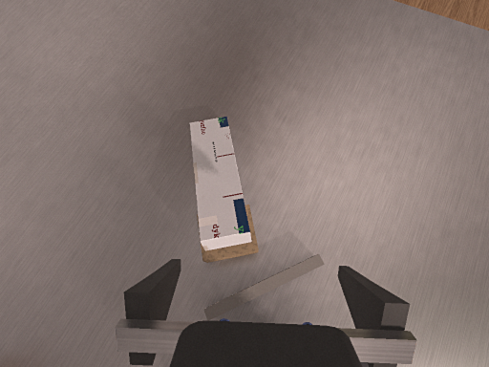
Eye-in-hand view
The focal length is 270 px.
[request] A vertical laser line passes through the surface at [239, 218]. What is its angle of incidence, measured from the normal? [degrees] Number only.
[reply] 15
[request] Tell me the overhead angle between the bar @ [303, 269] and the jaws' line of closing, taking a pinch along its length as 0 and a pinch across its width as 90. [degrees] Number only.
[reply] 26
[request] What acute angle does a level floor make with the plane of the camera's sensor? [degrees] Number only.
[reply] 19
